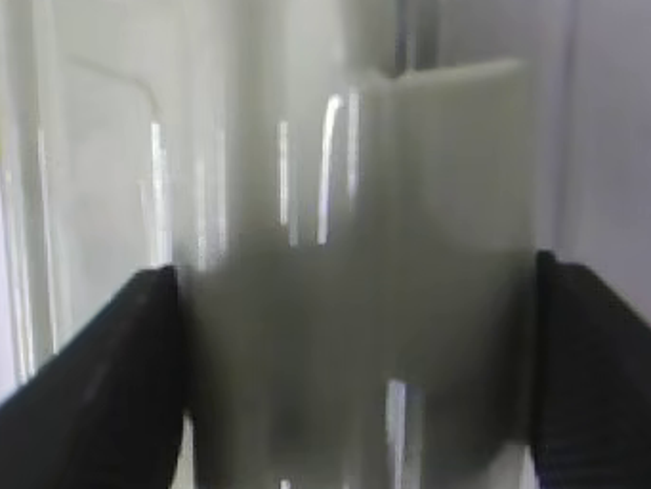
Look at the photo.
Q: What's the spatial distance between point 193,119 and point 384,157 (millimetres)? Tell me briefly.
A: I'd say 26 mm.
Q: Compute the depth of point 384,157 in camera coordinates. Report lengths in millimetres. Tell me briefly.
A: About 89 mm.
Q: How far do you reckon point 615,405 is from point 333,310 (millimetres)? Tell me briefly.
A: It comes to 29 mm.
